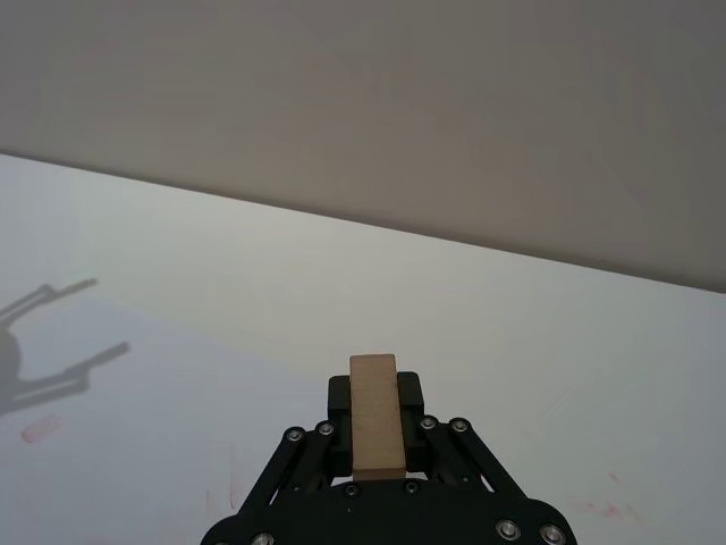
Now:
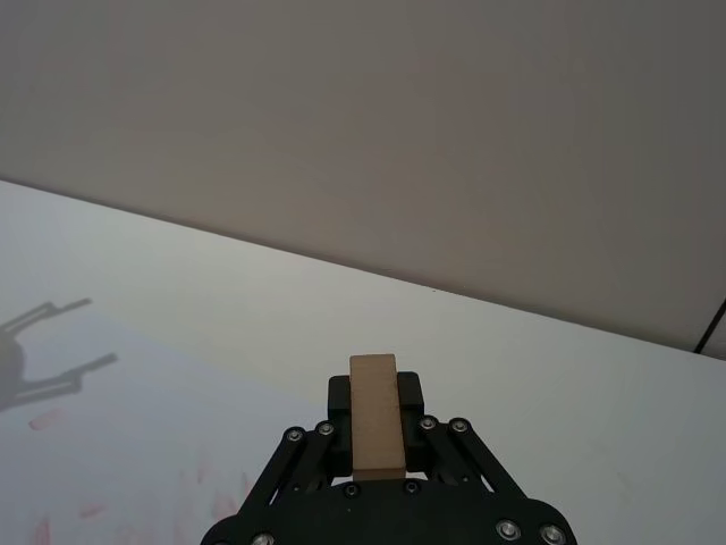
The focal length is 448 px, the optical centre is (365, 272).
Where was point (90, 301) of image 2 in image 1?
[93, 282]
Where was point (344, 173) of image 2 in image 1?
[380, 113]
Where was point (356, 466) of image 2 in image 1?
on the gripper
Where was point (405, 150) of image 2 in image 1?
[457, 78]
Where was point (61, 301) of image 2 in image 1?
[61, 283]
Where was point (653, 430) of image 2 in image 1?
out of view
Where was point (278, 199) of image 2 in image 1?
[302, 152]
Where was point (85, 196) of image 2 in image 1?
[84, 165]
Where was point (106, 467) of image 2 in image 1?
[121, 481]
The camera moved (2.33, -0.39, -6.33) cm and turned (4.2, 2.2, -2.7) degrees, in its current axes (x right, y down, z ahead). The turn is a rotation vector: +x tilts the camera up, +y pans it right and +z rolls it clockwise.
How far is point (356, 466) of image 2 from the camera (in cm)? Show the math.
Match in image 1: it moves with the camera, so can't triangulate
Estimated depth ≈ 13.7 cm
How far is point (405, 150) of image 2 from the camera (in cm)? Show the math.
Match in image 1: (457, 78)
Lens distortion: small
Corrected for the turn = (457, 78) rotated by (-4.2, -2.2, 2.7) degrees = (445, 121)
Parallax in x = 445 - 405 = 40 px
Pixels from centre = 445 - 365 = 80 px
Depth = (focal length * move right - pixels from centre * move ahead) / parallax = (448 * 2.33 - 80 * (-6.33)) / 40 = (1043.84 - (-506.4)) / 40 = 1550.24 / 40 = 38.8 cm
